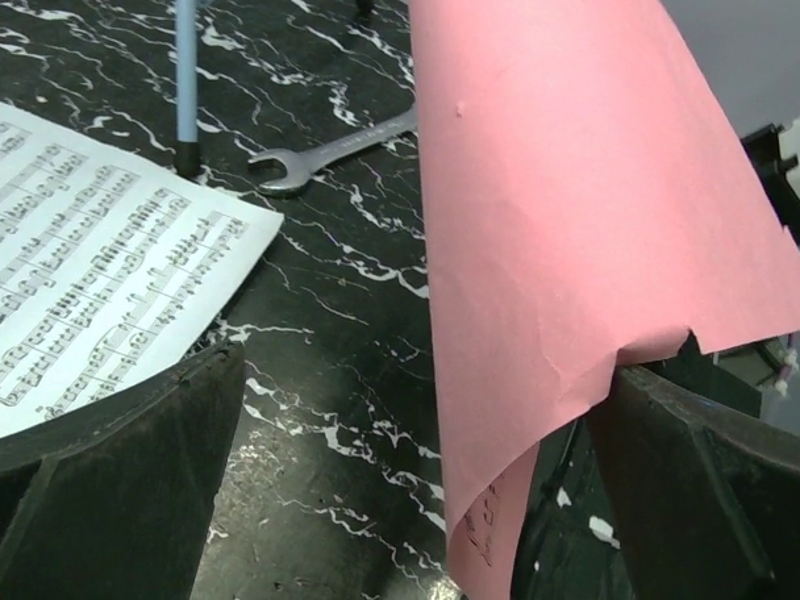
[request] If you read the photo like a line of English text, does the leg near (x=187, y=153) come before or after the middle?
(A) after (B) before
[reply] (B) before
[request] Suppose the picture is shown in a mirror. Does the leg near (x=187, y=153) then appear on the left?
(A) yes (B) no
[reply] (B) no
